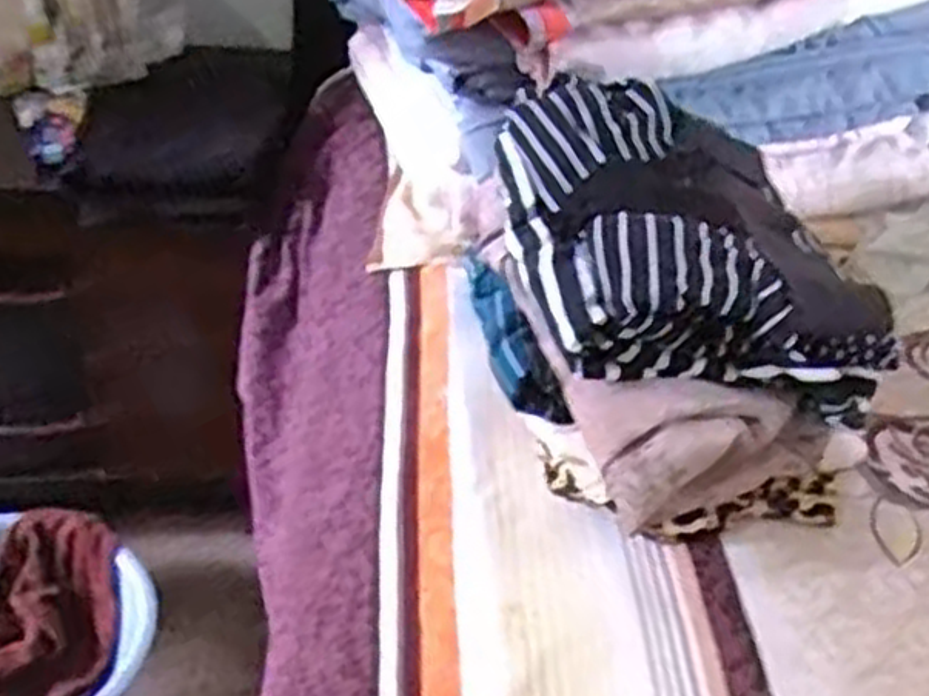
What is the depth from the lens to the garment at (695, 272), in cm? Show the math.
Edges: (529, 290), (884, 292)
Physical size parallel to the image plane ≈ 24.1 cm
Apparent size = sqrt((884 - 529)^2 + (292 - 290)^2) = 355 px
Focal length ≈ 1080 px
Depth = focal length * physical size / apparent size = 1080 * 24.1 / 355 = 73.3 cm
